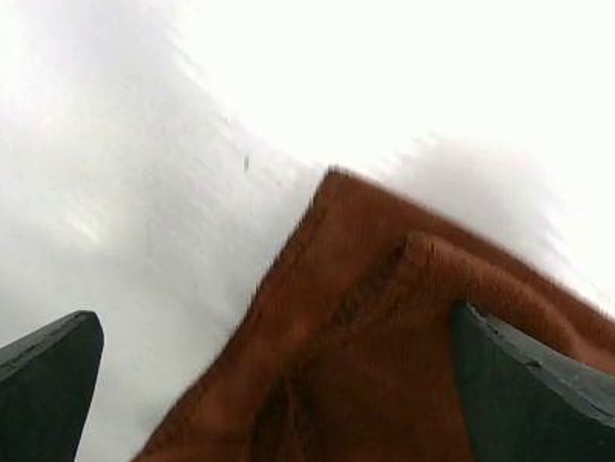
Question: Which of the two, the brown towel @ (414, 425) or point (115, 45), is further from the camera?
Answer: Point (115, 45)

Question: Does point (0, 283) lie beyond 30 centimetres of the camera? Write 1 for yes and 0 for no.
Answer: 0

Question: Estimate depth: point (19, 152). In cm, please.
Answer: ~20.7 centimetres

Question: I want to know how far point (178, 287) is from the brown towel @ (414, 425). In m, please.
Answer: ~0.087 metres

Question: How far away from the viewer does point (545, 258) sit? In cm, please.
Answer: ~18.2 centimetres

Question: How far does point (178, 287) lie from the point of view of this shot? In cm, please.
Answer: ~20.1 centimetres

